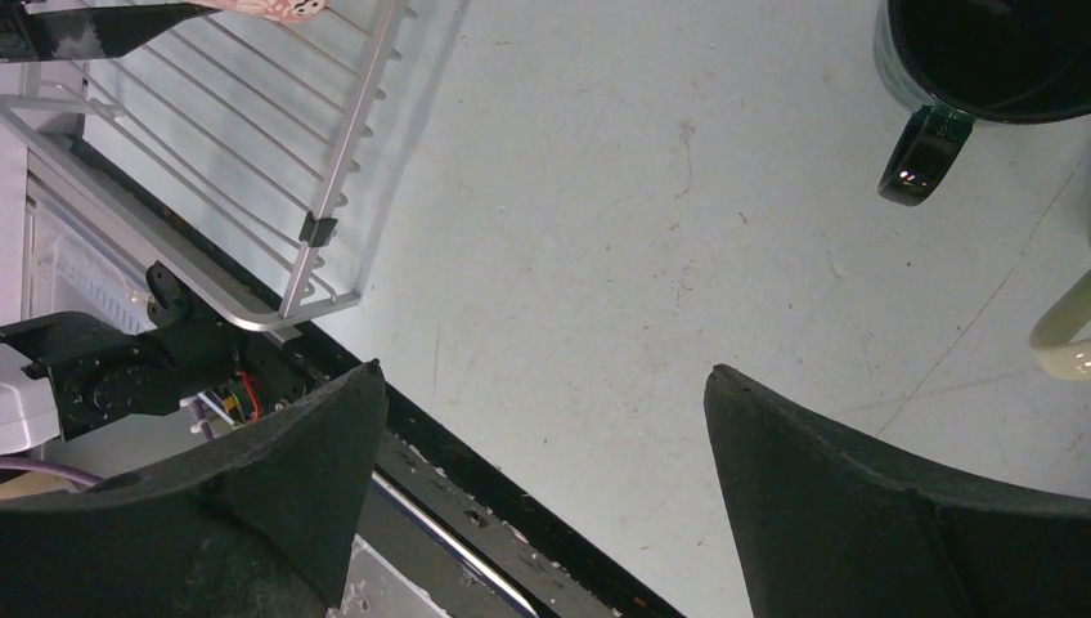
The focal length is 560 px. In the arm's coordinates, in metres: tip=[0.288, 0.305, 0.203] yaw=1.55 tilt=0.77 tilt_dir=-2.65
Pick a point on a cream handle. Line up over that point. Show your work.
Cream handle: at (1062, 354)
Going straight down, the gripper lands at: (688, 267)
Error right in the picture ~ 0.148 m
Error up in the picture ~ -0.010 m
Picture right, in the arm's axes = (cos(yaw), sin(yaw)) = (cos(1.55), sin(1.55)) = (0.021, 1.000)
Picture up, in the arm's axes = (-sin(yaw), cos(yaw)) = (-1.000, 0.021)
Move = error right * picture right + error up * picture up = 0.148 * (0.021, 1.000) + (-0.010) * (-1.000, 0.021) = (0.013, 0.148) m
Goal = tip + move = (0.288, 0.305) + (0.013, 0.148) = (0.301, 0.453) m
Length of the move = sqrt(0.013**2 + 0.148**2) = 0.149 m
Lined up before moving (within 0.02 m)? 0.149 >= 0.02, so no
